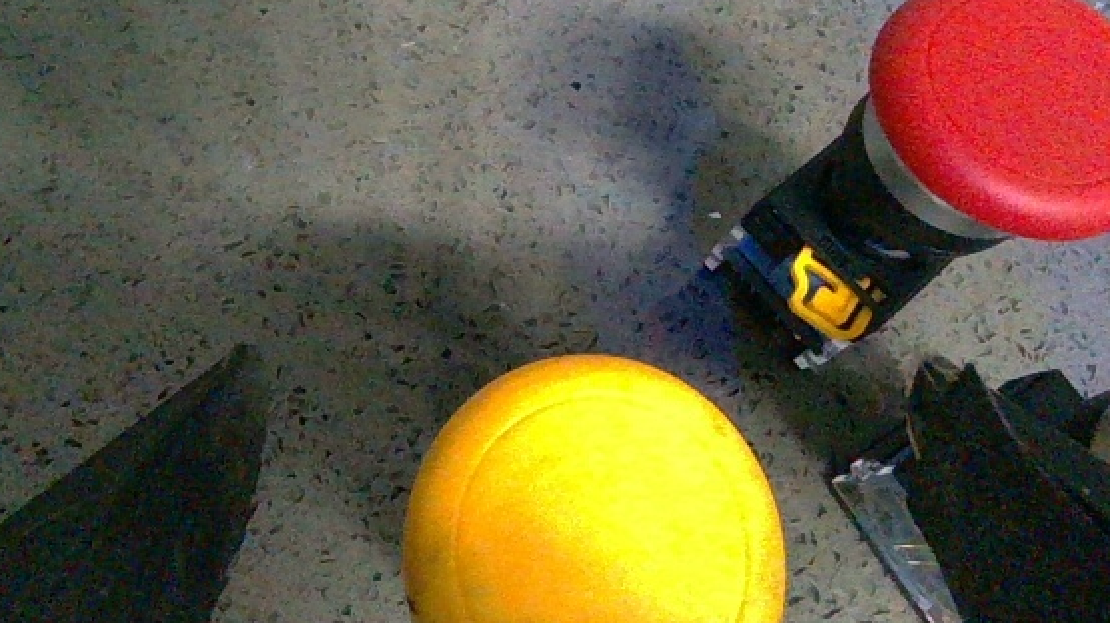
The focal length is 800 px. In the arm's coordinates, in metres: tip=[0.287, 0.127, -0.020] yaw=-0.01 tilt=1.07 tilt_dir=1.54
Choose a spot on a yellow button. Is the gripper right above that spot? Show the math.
Yellow button: at (595, 536)
Where the gripper would land: (582, 377)
Offset right in the image: about -0.003 m
Offset up in the image: about -0.022 m
Image right, in the arm's axes = (cos(yaw), sin(yaw)) = (cos(-0.01), sin(-0.01)) = (1.000, -0.010)
Image up, in the arm's axes = (-sin(yaw), cos(yaw)) = (0.010, 1.000)
Move = offset right * image right + offset up * image up = -0.003 * (1.000, -0.010) + (-0.022) * (0.010, 1.000) = (-0.003, -0.022) m
New position = tip + move = (0.287, 0.127) + (-0.003, -0.022) = (0.284, 0.105) m
Length of the move = sqrt((-0.003)^2 + (-0.022)^2) = 0.022 m
Lined up (within 0.02 m)? 0.022 >= 0.02, so no
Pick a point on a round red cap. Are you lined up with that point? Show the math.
Round red cap: at (1013, 96)
Where the gripper would land: (582, 377)
Offset right in the image: about 0.052 m
Offset up in the image: about 0.031 m
Image right, in the arm's axes = (cos(yaw), sin(yaw)) = (cos(-0.01), sin(-0.01)) = (1.000, -0.010)
Image up, in the arm's axes = (-sin(yaw), cos(yaw)) = (0.010, 1.000)
Move = offset right * image right + offset up * image up = 0.052 * (1.000, -0.010) + 0.031 * (0.010, 1.000) = (0.052, 0.030) m
New position = tip + move = (0.287, 0.127) + (0.052, 0.030) = (0.339, 0.157) m
Length of the move = sqrt(0.052^2 + 0.030^2) = 0.060 m
Lined up (within 0.02 m)? 0.060 >= 0.02, so no
